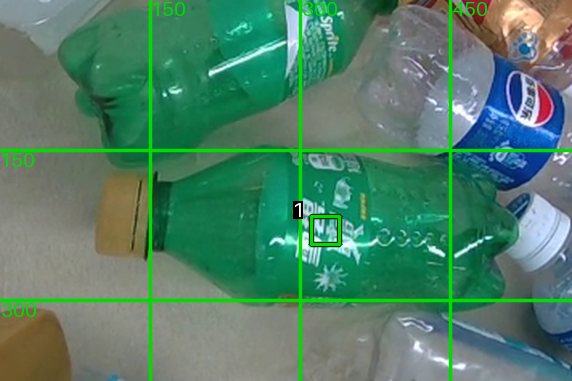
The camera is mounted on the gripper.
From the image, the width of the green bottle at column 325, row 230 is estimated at 5.5 cm.
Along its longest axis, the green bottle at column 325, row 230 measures 15.5 cm.
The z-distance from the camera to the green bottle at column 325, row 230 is 22.1 cm.
